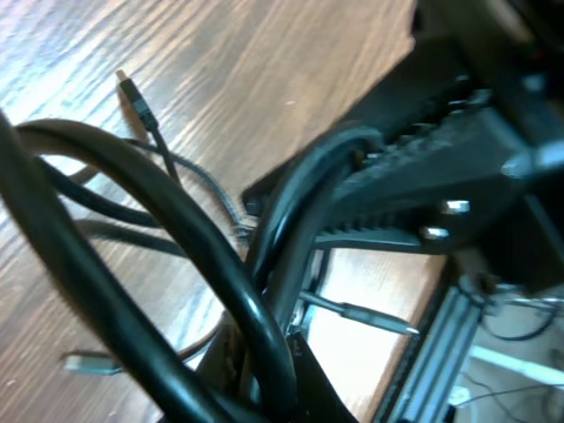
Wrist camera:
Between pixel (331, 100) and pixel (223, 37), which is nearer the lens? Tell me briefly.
pixel (223, 37)
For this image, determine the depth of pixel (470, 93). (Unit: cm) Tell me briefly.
It's roughly 11.1 centimetres from the lens.
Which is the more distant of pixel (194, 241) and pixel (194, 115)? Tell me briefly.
Pixel (194, 115) is the more distant one.
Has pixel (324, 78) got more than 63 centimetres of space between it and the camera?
No.
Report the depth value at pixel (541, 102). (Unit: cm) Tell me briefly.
Close to 10.3 centimetres.
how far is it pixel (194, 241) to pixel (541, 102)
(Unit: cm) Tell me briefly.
That's roughly 9.9 centimetres.
